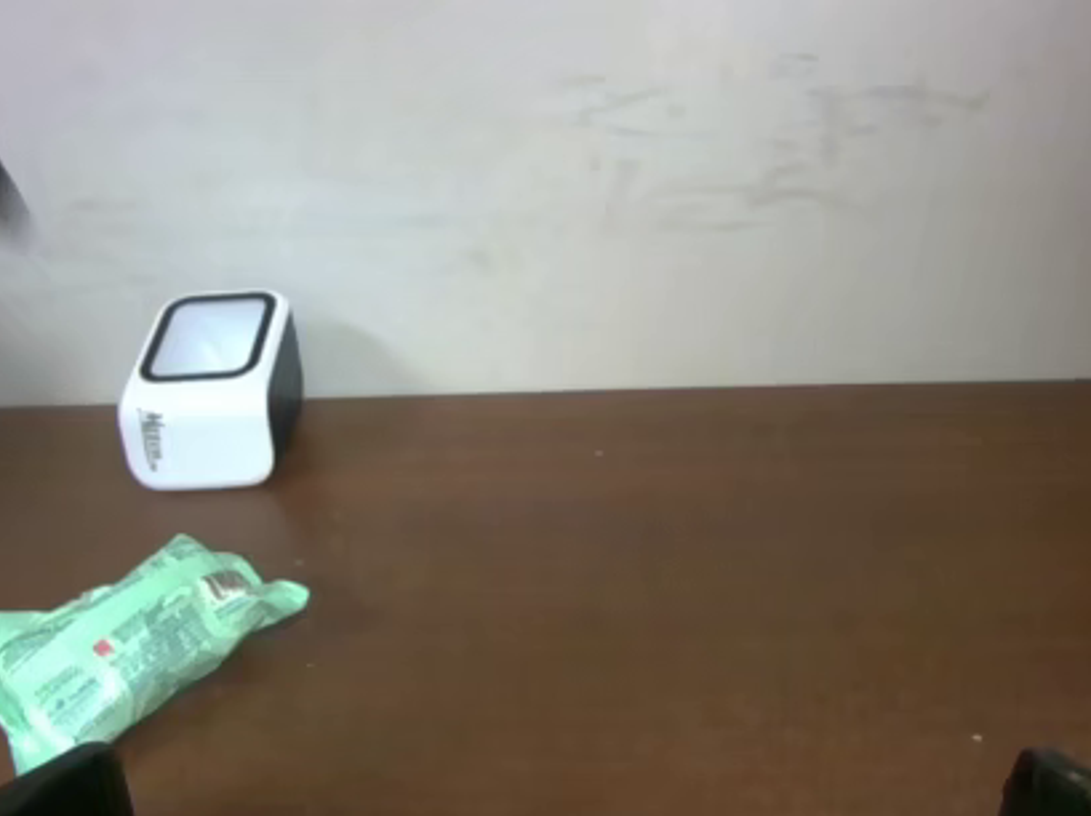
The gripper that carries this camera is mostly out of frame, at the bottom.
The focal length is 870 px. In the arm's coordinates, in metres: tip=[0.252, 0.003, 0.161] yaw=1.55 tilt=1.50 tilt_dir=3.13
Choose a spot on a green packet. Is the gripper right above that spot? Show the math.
Green packet: pixel (92, 662)
Spot straight below the gripper: below the image
Gap right in the image ≈ -0.176 m
Gap up in the image ≈ 0.171 m
Image right, in the arm's axes = (cos(yaw), sin(yaw)) = (cos(1.55), sin(1.55)) = (0.021, 1.000)
Image up, in the arm's axes = (-sin(yaw), cos(yaw)) = (-1.000, 0.021)
Move = gap right · image right + gap up · image up = -0.176 · (0.021, 1.000) + 0.171 · (-1.000, 0.021) = (-0.175, -0.172) m
Target = tip + move = (0.252, 0.003) + (-0.175, -0.172) = (0.077, -0.169) m
Distance to move = √((-0.175)² + (-0.172)²) = 0.245 m
Lined up (within 0.02 m)? 0.245 ≥ 0.02, so no
